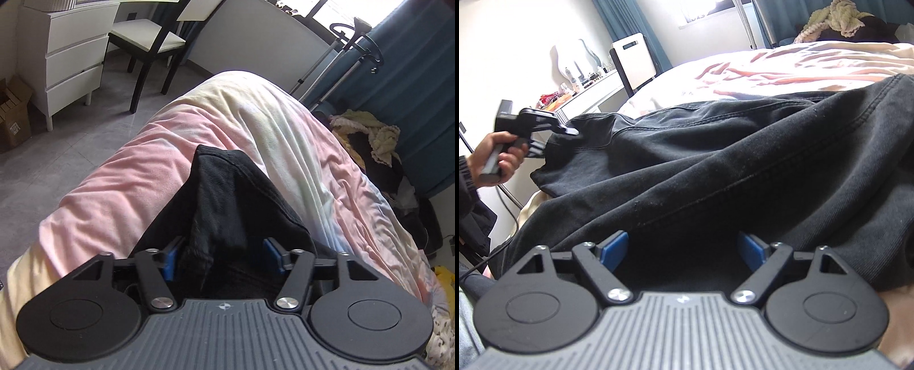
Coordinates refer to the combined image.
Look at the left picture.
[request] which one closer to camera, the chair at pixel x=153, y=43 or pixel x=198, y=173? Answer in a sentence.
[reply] Out of the chair at pixel x=153, y=43 and pixel x=198, y=173, closest to the camera is pixel x=198, y=173.
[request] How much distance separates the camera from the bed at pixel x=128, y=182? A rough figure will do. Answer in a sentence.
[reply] Seen from the camera, the bed at pixel x=128, y=182 lies at a depth of 0.2 m.
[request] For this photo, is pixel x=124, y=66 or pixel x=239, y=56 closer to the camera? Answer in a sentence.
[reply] Of pixel x=239, y=56 and pixel x=124, y=66, the one nearer the lens is pixel x=124, y=66.
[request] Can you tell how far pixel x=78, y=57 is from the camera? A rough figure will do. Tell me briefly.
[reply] Pixel x=78, y=57 sits 0.6 m from the camera.
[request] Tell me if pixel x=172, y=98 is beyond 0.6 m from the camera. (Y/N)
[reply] Y
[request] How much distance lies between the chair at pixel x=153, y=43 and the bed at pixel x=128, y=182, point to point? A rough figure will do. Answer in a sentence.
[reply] The real-world distance between the chair at pixel x=153, y=43 and the bed at pixel x=128, y=182 is approximately 0.9 m.
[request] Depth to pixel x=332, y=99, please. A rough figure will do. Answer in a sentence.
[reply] Relative to the camera, pixel x=332, y=99 sits at a depth of 1.3 m.
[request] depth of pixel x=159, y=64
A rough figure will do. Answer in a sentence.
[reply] Seen from the camera, pixel x=159, y=64 lies at a depth of 1.4 m.
